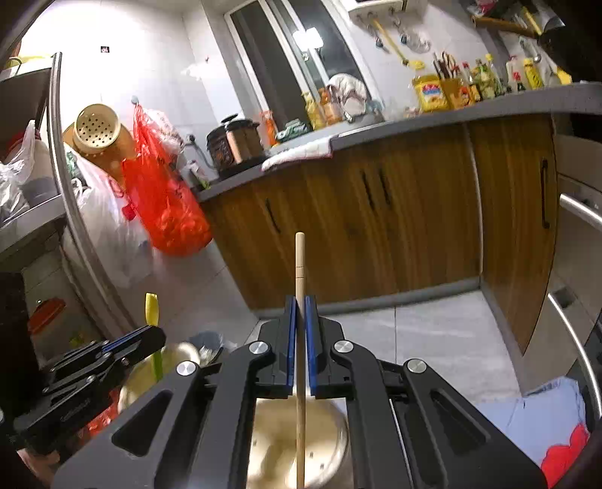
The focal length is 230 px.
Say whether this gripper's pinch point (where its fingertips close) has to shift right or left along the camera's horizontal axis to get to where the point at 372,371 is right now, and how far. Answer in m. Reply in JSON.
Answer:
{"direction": "right", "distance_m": 0.023}

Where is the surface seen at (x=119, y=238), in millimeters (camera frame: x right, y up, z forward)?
(-500, 23, 505)

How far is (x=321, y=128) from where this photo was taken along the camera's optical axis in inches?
50.12

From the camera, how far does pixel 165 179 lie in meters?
0.747

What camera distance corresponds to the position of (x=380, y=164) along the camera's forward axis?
75.2cm

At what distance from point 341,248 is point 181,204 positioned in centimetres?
66.5

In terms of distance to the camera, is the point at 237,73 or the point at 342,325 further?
the point at 237,73

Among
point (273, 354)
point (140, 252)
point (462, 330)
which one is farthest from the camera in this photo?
point (462, 330)

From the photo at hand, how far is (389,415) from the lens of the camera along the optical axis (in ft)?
0.150

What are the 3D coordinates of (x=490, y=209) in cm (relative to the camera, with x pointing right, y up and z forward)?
(67.1, 13.0, 59.3)

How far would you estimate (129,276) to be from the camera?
1.876ft

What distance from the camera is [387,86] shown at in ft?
3.330

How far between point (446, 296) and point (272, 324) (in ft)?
3.555

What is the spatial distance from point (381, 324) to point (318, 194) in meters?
0.634

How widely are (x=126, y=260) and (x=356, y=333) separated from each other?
941 mm

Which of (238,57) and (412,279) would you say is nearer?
(412,279)

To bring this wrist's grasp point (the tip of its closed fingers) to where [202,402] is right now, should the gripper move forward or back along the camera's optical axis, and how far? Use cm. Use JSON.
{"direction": "back", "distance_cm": 6.9}

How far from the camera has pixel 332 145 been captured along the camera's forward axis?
0.749m

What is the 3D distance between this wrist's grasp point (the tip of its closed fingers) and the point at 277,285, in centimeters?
102.0

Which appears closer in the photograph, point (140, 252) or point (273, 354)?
point (273, 354)

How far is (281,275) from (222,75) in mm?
1302

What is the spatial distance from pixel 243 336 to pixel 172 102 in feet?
4.437

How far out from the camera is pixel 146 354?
0.123m

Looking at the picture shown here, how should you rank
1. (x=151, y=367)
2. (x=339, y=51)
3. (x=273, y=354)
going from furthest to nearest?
(x=339, y=51), (x=151, y=367), (x=273, y=354)

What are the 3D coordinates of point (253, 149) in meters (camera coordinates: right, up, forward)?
(-0.222, 0.481, 1.055)

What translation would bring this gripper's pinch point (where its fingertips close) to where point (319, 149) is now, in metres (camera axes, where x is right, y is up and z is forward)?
(0.073, 0.378, 0.633)

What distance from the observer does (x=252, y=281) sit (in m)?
1.169
